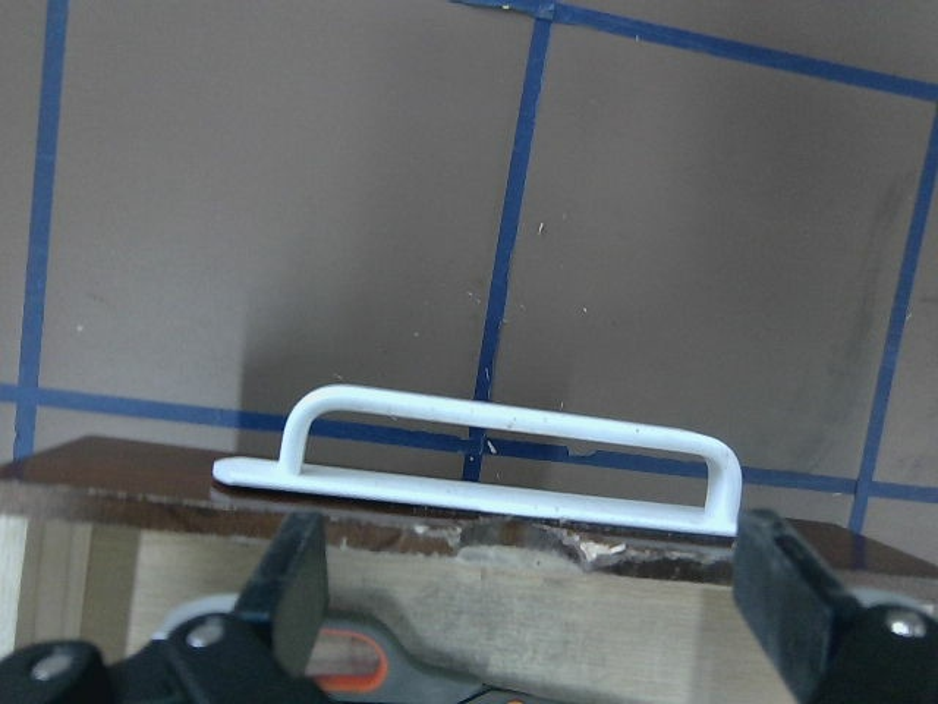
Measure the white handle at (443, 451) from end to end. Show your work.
True size ~ 16.5 cm
Edge pixels: (283, 434), (740, 483)
Apparent size = sqrt((740 - 283)**2 + (483 - 434)**2) = 460 px
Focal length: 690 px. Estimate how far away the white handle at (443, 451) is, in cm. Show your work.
Distance from the camera = focal length * true size / apparent size = 690 * 16.5 / 460 = 24.8 cm
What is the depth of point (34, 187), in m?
0.349
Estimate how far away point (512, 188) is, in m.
0.377
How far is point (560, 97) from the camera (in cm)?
37.4
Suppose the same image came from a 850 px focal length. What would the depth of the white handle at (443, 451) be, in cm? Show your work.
Distance from the camera = focal length * true size / apparent size = 850 * 16.5 / 460 = 30.5 cm
